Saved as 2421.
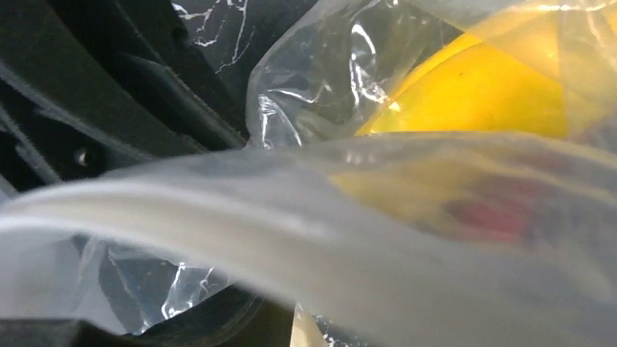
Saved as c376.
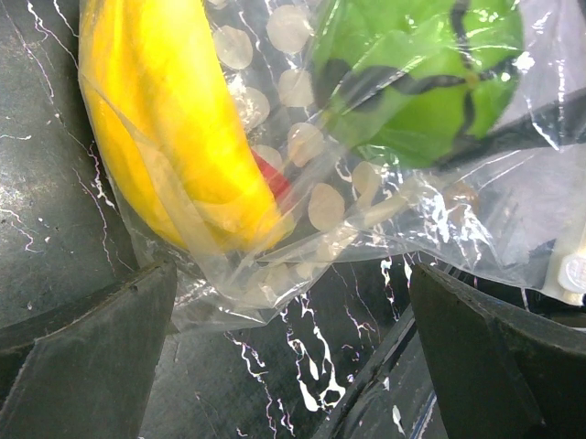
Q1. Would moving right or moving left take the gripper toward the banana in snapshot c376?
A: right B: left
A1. B

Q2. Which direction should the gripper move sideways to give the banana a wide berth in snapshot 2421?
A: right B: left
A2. B

